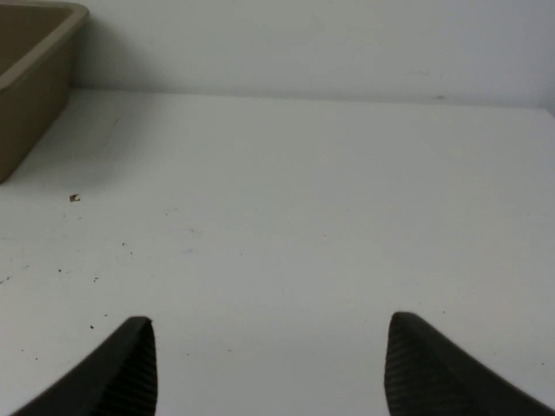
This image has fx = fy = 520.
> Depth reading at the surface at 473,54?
56.4 cm
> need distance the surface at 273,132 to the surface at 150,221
18.3 cm
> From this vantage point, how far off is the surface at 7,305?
32.2 cm
